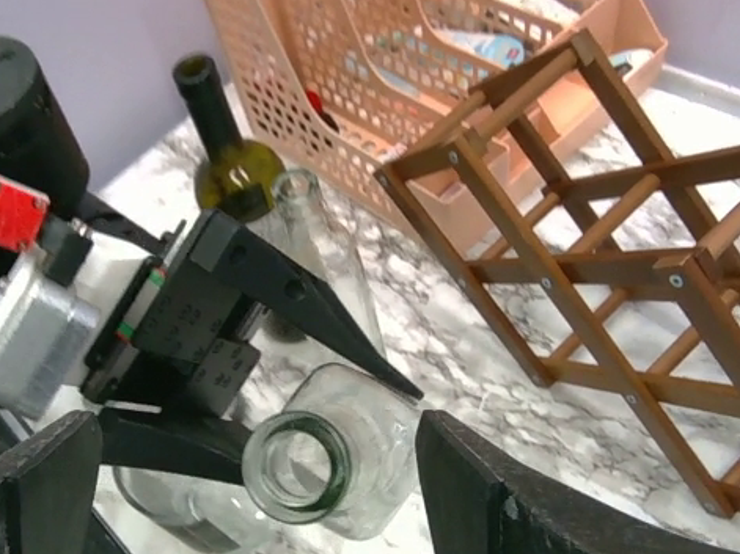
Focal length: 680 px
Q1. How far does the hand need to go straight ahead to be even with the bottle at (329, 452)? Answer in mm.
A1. 40 mm

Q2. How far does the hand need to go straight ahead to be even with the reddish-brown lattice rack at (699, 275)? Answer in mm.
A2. 165 mm

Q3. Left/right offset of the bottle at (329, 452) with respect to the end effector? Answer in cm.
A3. Right by 2.1 cm

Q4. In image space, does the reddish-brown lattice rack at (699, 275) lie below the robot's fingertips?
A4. No

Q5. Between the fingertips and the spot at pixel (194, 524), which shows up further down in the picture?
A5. The spot at pixel (194, 524)

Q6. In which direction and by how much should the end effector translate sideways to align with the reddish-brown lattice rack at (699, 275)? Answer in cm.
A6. Right by 21.7 cm

